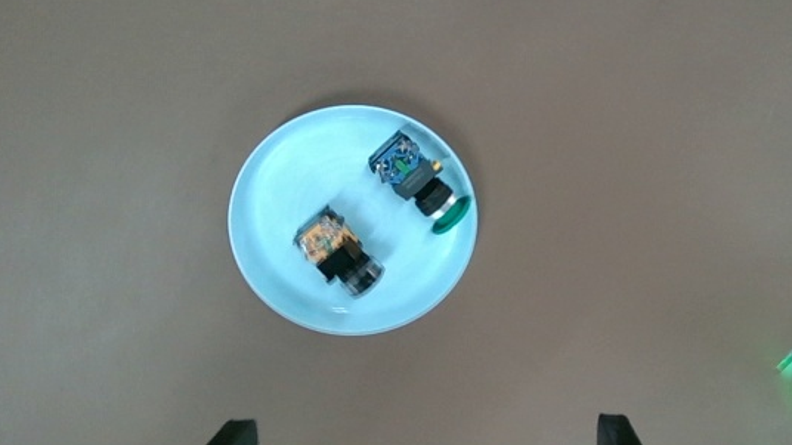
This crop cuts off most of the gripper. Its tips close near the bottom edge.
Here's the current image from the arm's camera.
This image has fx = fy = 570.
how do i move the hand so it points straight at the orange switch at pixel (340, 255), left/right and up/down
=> 84 millimetres left, 7 millimetres up
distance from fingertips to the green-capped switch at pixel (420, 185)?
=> 270 millimetres
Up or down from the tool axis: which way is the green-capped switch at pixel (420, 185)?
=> up
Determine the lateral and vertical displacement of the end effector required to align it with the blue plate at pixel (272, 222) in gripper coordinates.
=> 140 millimetres left, 30 millimetres up
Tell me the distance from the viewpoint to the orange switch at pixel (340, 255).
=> 427 millimetres
